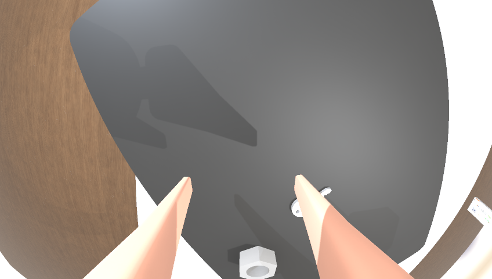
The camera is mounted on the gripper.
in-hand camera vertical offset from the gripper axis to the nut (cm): down by 10.9
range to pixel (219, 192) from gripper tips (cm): 5.5
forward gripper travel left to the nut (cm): 2.1
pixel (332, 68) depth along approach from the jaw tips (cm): 4.0
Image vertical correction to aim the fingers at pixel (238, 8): up
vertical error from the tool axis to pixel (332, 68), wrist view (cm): up by 7.0
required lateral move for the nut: right
